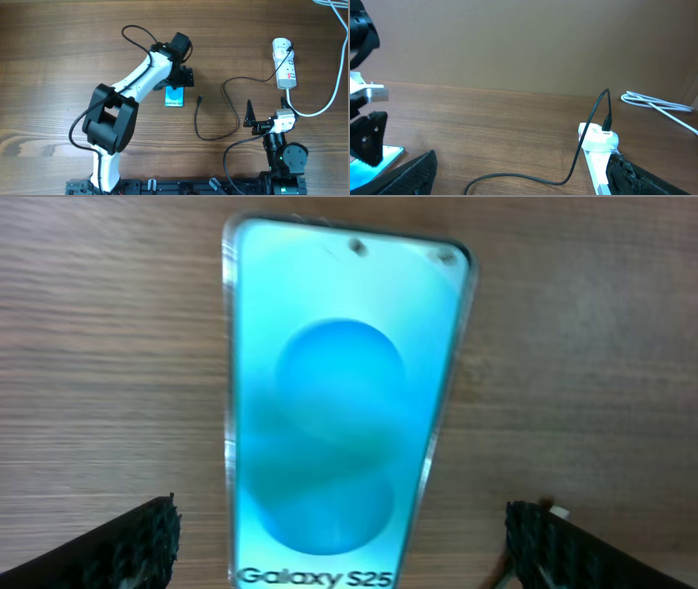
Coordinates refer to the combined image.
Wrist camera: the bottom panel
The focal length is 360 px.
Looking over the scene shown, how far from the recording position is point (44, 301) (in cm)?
10.4

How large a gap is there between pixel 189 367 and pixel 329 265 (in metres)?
0.06

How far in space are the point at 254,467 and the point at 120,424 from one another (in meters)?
0.05

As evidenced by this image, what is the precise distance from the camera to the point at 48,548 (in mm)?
138

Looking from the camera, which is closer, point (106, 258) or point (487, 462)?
point (106, 258)

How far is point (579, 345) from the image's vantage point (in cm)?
12.7

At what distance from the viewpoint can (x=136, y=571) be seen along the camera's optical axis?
0.08m

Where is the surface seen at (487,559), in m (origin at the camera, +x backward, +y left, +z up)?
(-0.165, -0.065, -0.078)

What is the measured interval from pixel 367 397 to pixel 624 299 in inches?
3.80

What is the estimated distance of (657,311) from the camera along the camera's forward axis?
12.5 centimetres

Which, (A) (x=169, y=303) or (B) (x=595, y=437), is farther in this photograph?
(B) (x=595, y=437)

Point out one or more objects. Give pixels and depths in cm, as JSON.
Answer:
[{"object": "phone", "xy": [339, 393], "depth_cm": 11.5}]

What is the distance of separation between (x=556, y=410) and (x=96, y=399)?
0.17 m

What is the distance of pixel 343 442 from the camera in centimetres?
12.2

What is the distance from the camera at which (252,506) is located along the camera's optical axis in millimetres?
130

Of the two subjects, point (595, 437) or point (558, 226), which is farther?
point (595, 437)

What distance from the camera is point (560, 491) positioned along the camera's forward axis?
0.503 feet

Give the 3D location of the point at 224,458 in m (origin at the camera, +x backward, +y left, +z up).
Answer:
(-0.130, 0.046, -0.024)
